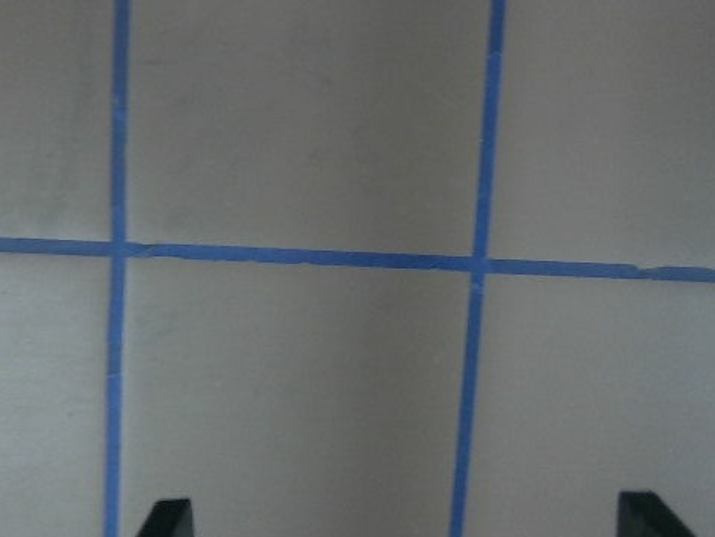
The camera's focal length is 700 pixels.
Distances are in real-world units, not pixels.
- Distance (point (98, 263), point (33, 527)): 18.9 cm
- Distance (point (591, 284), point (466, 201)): 10.2 cm
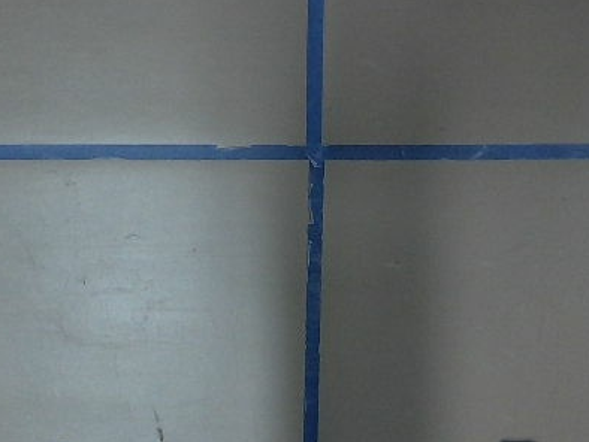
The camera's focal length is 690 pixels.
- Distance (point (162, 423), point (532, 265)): 26.8 cm
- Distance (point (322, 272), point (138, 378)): 14.3 cm
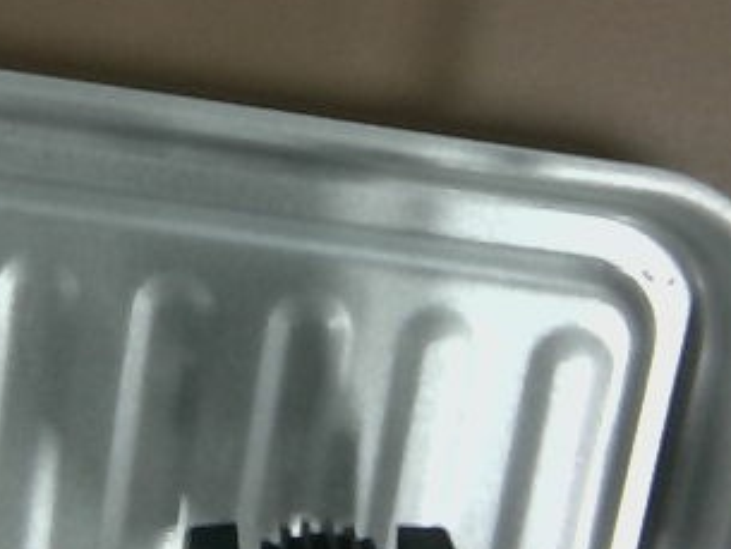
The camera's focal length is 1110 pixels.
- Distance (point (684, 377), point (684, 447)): 1.1 cm
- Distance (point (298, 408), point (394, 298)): 2.2 cm
